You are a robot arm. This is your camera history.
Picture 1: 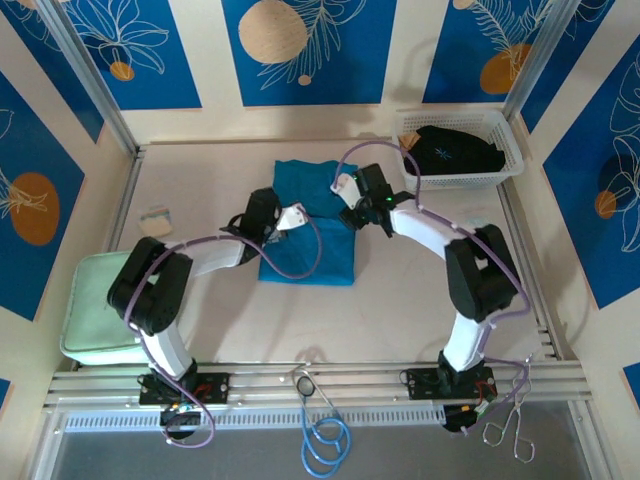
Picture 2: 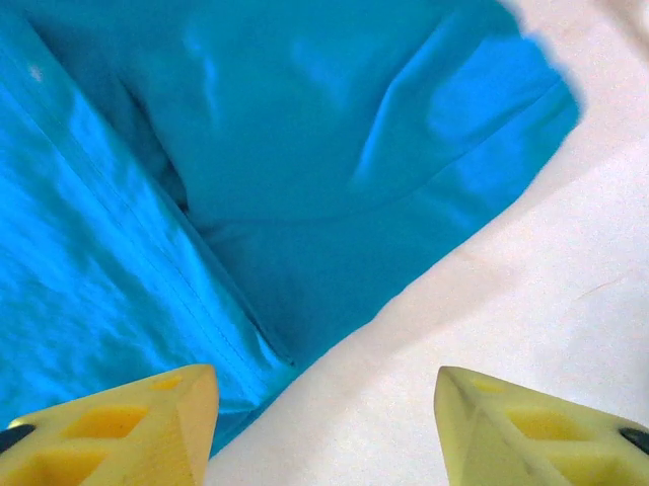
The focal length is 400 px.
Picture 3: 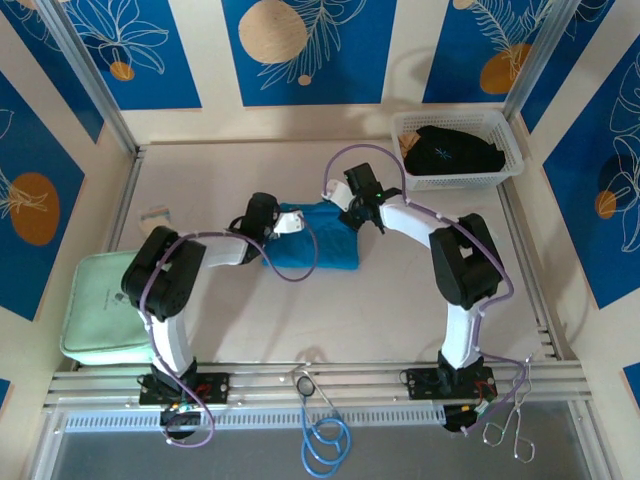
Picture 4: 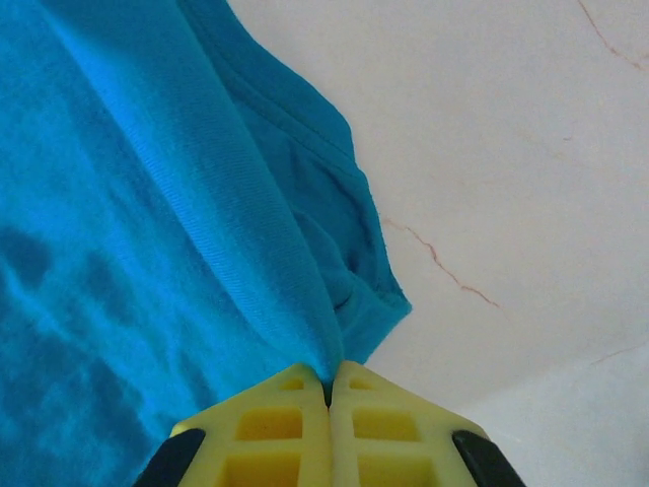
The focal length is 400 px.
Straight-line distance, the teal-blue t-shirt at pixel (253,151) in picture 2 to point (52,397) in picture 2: 12.8 centimetres.
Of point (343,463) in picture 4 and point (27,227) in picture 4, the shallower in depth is point (343,463) in picture 4.
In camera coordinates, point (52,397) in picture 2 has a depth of 14.7 centimetres.
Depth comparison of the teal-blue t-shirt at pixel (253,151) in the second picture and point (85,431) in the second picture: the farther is the teal-blue t-shirt at pixel (253,151) in the second picture.
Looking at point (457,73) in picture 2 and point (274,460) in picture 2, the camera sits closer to point (274,460) in picture 2.
